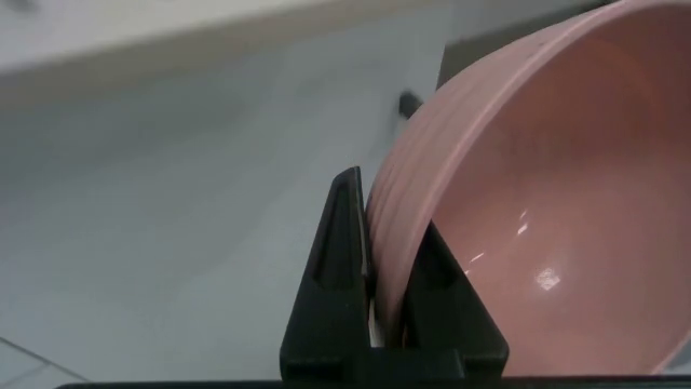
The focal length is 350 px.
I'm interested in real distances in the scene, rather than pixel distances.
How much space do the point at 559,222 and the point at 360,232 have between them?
111 mm

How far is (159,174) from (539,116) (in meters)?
0.217

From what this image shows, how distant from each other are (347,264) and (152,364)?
1.367ft

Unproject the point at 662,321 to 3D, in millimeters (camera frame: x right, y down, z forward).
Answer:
(124, 47, 134)

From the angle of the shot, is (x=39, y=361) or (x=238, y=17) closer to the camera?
(x=238, y=17)

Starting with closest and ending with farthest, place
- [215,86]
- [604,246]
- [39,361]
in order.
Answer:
1. [604,246]
2. [215,86]
3. [39,361]

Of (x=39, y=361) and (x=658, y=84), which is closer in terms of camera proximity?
(x=658, y=84)

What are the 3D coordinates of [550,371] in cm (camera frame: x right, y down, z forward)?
(8.4, 6.9, 14.0)

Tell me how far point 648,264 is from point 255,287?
1.135 feet

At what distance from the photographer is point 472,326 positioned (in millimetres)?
66

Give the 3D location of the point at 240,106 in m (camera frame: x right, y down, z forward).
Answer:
(-0.064, -0.059, 0.225)

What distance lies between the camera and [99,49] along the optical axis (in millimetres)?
157

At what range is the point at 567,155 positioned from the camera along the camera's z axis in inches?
5.58

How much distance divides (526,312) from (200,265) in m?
0.266

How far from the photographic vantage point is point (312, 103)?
0.257m

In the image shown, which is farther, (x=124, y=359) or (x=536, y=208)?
(x=124, y=359)

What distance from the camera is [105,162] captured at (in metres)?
0.204

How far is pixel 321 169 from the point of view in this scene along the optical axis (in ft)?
1.031

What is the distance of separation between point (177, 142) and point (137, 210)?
6.0 cm

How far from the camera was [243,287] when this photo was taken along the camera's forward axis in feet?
1.254

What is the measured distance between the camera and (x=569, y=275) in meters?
0.152

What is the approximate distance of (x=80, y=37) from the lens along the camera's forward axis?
0.162m

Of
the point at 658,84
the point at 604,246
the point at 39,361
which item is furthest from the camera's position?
the point at 39,361
